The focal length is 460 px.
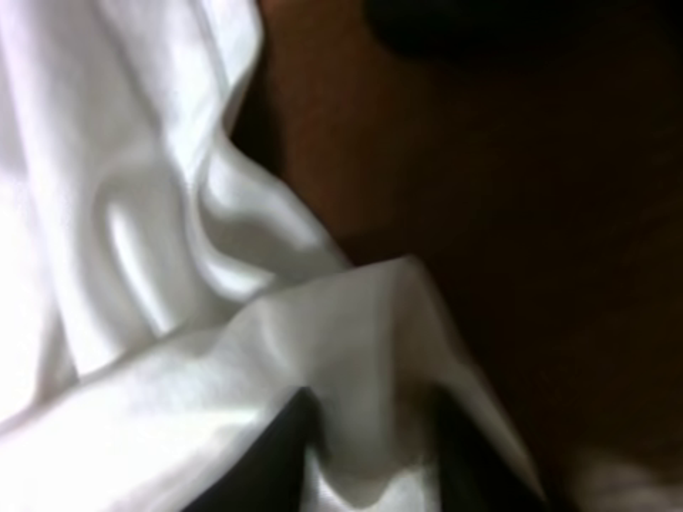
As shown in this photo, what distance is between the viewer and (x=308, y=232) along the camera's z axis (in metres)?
0.10

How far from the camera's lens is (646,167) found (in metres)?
0.07

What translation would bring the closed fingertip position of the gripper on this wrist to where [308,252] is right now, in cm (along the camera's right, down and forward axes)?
(-1.4, -3.5, 0.7)

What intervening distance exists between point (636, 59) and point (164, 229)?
103 mm

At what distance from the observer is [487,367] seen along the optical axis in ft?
0.30

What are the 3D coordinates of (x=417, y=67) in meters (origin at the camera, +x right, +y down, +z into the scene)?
(0.015, -0.037, 0.090)

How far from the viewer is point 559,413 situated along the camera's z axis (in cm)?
8.7

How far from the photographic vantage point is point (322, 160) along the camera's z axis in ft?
0.33

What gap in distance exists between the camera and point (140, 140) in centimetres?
11.0

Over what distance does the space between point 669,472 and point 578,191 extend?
2.15 inches

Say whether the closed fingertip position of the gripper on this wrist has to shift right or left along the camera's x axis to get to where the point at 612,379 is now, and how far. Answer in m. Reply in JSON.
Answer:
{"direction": "right", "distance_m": 0.044}

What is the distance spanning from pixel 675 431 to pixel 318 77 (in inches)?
3.86

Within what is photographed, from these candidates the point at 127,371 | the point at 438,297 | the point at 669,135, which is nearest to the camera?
the point at 669,135

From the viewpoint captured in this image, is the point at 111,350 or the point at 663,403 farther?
the point at 111,350

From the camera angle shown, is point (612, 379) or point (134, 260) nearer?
point (612, 379)

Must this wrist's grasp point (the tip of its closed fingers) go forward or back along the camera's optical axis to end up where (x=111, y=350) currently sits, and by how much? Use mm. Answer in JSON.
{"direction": "forward", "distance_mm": 23}

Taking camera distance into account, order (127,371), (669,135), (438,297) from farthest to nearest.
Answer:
(127,371)
(438,297)
(669,135)

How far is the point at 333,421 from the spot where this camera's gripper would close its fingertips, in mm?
8

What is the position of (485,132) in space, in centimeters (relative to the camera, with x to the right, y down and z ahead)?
(2.8, -2.3, 8.6)

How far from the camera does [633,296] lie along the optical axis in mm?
79

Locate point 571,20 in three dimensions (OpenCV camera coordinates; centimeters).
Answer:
(4.0, -4.1, 7.7)

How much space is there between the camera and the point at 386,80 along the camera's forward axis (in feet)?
0.31

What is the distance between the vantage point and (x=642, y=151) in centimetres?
7.5

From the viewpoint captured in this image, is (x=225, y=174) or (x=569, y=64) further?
(x=225, y=174)

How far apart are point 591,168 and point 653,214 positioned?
1.3cm

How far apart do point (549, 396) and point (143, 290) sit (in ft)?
0.31

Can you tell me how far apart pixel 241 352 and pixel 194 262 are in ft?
0.08
